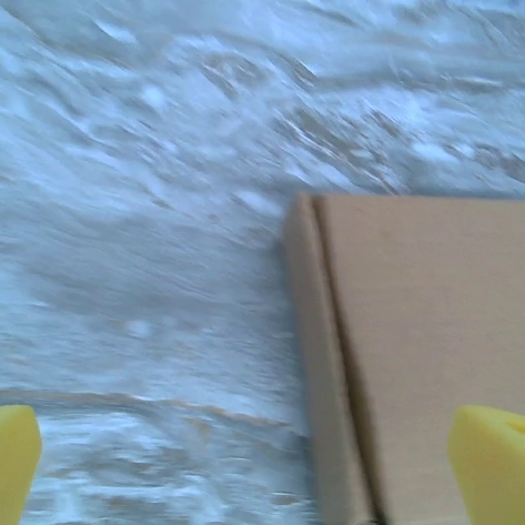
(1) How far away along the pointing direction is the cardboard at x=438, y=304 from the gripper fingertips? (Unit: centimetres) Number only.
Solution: 12.0
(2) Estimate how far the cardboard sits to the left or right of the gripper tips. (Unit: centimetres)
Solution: right by 9.9
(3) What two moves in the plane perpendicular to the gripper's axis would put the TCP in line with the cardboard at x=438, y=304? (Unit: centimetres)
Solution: right by 9.9, then down by 3.9
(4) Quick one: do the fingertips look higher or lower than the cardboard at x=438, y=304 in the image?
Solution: lower
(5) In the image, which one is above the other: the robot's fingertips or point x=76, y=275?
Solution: point x=76, y=275
